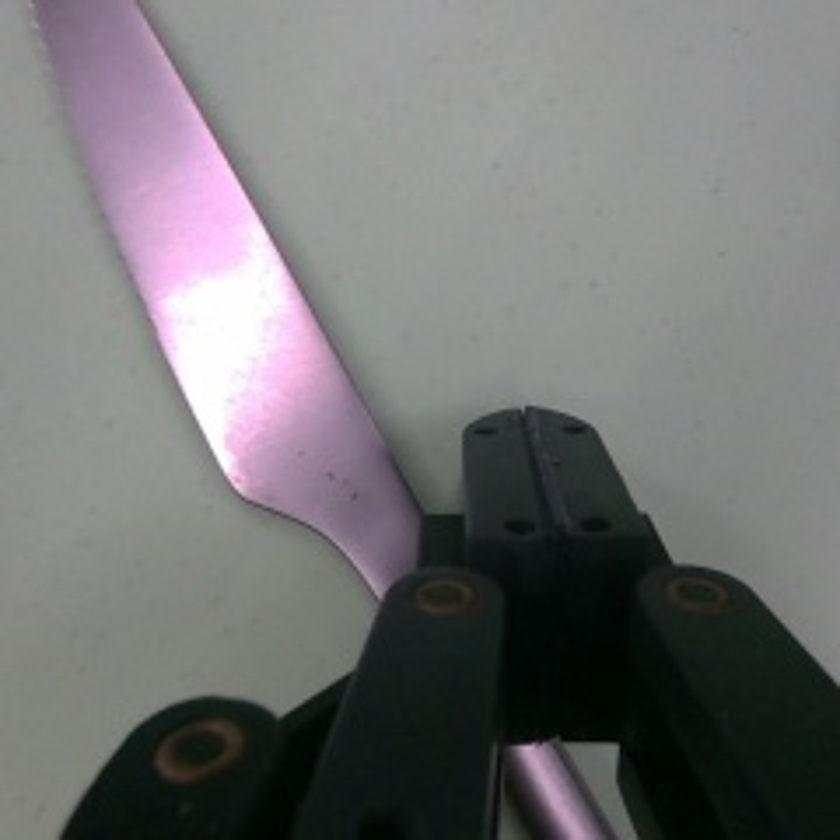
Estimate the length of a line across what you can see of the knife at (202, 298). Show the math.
Real size: about 2.0 cm
Opposite edges: (155, 324), (279, 258)
Size in pixels = sqrt((279 - 155)^2 + (324 - 258)^2) = 140 px
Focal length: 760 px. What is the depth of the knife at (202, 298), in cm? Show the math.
Depth = focal length * real size / size in pixels = 760 * 2.0 / 140 = 10.9 cm
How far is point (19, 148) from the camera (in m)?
0.11
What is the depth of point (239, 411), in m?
0.11
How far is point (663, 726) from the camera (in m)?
0.07
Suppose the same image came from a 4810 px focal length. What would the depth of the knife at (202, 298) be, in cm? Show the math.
Depth = focal length * real size / size in pixels = 4810 * 2.0 / 140 = 68.7 cm
